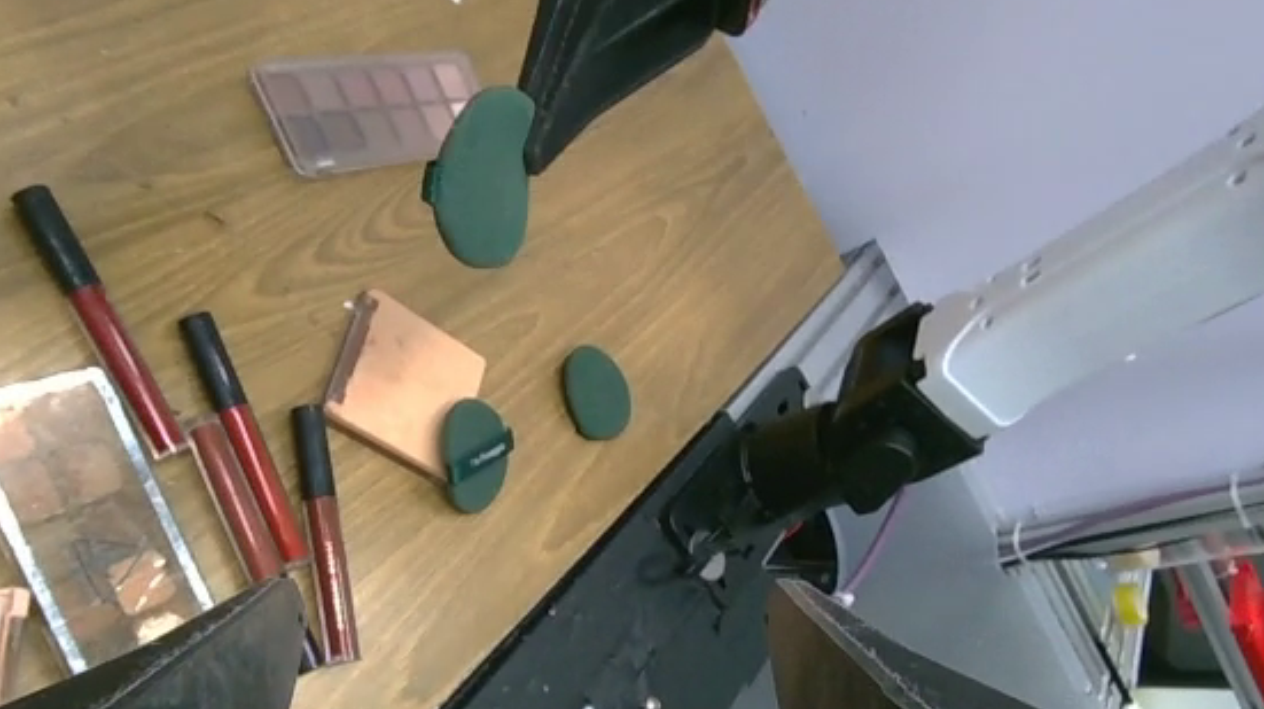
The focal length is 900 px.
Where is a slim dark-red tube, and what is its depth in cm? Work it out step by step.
Position in the image: (122, 361)
Edges: (82, 288), (173, 450)
Size in the image = √((173 - 82)² + (450 - 288)²) = 186 px
Real size ≈ 6.4 cm
Depth = focal length × real size / size in the image = 900 × 6.4 / 186 = 31.0 cm
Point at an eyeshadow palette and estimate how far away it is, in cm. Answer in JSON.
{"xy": [342, 111], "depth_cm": 41.6}
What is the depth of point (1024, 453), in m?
0.77
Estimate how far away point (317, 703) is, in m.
0.35
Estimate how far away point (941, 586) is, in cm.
71.1
